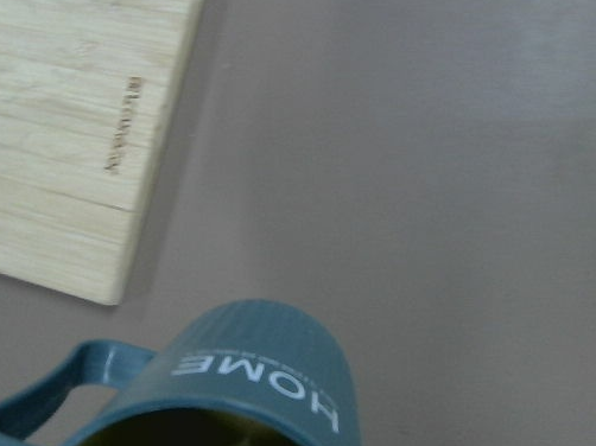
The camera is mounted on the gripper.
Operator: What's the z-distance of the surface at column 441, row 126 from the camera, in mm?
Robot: approx. 348 mm
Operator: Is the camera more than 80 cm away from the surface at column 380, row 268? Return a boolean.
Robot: false
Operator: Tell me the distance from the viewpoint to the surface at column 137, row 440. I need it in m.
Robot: approx. 0.17 m
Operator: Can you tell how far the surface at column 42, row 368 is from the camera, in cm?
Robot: approx. 39 cm
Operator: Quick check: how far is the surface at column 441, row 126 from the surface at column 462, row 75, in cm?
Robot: approx. 4 cm
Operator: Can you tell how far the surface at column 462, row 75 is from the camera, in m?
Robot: approx. 0.35 m
